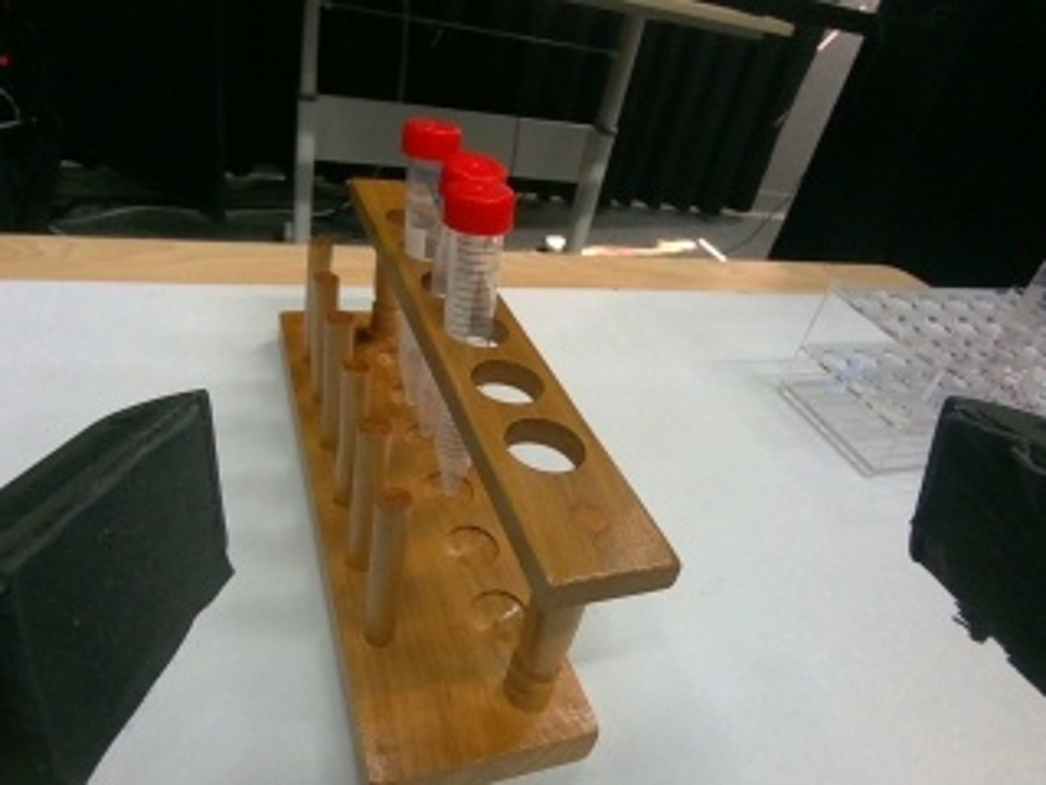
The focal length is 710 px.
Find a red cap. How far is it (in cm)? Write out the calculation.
Pixel: (478, 201)
Edges: (446, 207), (514, 207)
Span in pixels = 514 - 446 = 68 px
Real span ~ 2.0 cm
Distance = focal length * real span / span in pixels = 710 * 2.0 / 68 = 20.9 cm
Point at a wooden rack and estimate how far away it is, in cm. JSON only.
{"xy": [462, 574], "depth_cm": 24.2}
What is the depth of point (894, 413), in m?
0.411
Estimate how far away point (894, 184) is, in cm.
142.7
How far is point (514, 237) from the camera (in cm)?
210.6
